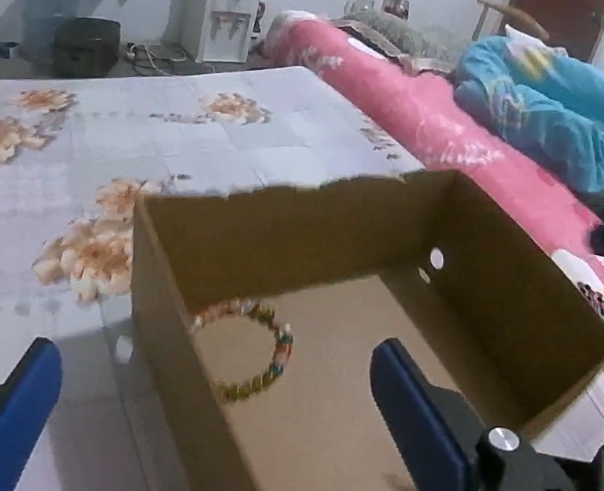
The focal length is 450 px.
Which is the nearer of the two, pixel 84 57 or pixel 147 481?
pixel 147 481

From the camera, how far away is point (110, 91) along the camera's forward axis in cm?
57.7

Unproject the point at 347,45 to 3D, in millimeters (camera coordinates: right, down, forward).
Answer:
(106, -401, 847)

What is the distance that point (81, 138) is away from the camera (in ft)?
1.53

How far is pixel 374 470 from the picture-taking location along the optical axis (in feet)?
0.93

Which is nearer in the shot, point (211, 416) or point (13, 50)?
point (211, 416)

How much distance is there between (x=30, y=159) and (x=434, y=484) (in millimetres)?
479

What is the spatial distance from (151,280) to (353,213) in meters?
0.18

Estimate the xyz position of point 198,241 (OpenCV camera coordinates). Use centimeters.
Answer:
(-7.0, -0.3, 29.8)

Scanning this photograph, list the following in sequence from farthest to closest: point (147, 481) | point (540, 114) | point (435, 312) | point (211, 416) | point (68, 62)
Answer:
point (68, 62), point (540, 114), point (435, 312), point (147, 481), point (211, 416)

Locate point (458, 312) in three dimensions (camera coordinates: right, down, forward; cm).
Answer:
(15.7, 6.5, 42.1)

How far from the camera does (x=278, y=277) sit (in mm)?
365

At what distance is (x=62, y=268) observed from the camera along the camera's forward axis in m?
0.32

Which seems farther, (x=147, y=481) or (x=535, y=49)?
(x=535, y=49)

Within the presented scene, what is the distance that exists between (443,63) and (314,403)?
2.836ft

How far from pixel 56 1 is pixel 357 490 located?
1975 millimetres

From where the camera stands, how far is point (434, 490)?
0.248 feet

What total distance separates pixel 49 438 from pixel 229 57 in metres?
2.00

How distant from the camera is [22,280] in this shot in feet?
0.98

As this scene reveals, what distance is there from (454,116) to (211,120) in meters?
0.44

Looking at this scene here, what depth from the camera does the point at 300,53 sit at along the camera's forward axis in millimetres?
870

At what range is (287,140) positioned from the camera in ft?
1.92

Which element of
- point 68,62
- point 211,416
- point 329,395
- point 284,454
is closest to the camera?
point 211,416
